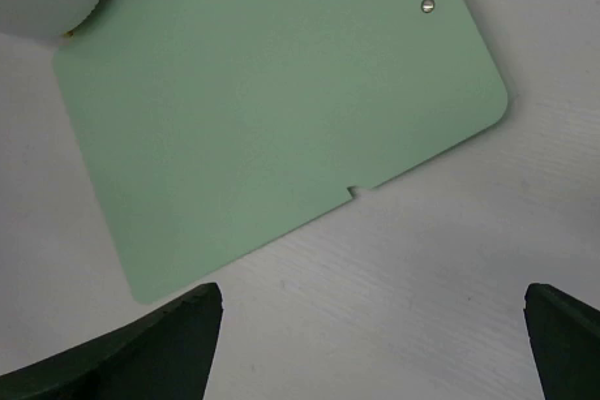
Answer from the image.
By how much, and which way, is the green sheet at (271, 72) off to the side of the gripper, in centimetres?
left 6.3
What's the approach distance from the fingertips to the green sheet, in centimetres? Number only.
20.2
